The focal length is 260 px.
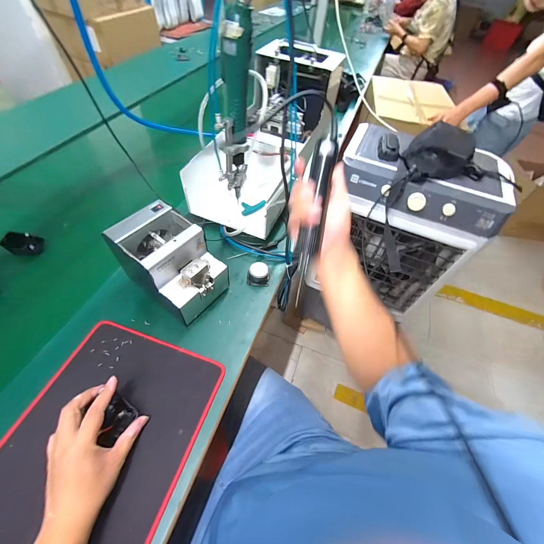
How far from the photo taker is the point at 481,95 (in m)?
0.907

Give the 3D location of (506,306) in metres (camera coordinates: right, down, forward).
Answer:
(1.325, 0.197, 1.470)

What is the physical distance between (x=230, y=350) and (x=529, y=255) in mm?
2032

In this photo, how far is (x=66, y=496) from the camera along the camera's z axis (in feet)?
1.017

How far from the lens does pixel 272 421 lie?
0.564 meters

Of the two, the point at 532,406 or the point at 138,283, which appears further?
the point at 532,406

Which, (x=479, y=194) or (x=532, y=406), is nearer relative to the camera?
(x=479, y=194)

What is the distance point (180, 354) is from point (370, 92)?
135.5cm

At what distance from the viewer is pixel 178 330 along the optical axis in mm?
515

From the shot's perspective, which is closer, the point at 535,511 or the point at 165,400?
the point at 535,511

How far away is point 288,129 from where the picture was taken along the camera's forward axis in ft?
2.222

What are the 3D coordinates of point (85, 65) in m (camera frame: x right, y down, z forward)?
(-1.058, -1.174, 1.476)

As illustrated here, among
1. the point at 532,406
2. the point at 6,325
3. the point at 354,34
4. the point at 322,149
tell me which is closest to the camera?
the point at 322,149

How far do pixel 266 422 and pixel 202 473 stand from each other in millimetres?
152

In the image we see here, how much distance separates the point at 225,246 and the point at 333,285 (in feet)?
1.139

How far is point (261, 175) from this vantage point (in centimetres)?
72.3

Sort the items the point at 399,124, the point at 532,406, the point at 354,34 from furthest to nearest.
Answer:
the point at 354,34, the point at 532,406, the point at 399,124

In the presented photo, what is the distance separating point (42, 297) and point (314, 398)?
1.046m

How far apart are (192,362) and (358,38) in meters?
2.232

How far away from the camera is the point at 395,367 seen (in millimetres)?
367

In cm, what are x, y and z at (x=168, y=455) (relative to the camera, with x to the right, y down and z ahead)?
(-15.6, 27.6, 39.1)

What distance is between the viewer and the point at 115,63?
1420mm

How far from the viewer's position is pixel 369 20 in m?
1.879
